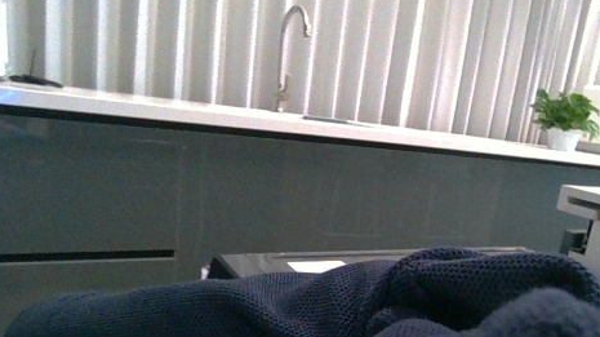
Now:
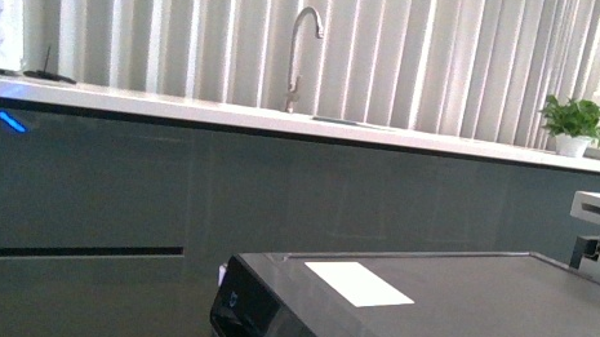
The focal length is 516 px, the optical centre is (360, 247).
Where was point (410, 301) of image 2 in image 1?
hidden
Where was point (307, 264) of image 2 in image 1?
[290, 263]
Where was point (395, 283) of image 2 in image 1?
hidden
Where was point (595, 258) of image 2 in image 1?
[582, 252]
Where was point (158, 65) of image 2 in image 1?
[145, 67]
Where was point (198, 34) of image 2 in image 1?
[185, 35]
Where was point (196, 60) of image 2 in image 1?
[184, 61]
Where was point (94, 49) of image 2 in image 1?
[81, 53]
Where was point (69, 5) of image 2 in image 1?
[54, 9]
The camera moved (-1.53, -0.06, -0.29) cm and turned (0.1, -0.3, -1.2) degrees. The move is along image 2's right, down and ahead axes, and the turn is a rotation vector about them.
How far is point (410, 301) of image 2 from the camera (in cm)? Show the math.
Same point in image 1: hidden, so can't triangulate
Estimated depth ≈ 52.5 cm
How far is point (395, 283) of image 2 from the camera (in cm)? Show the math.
Same point in image 1: hidden, so can't triangulate
Estimated depth ≈ 56.9 cm
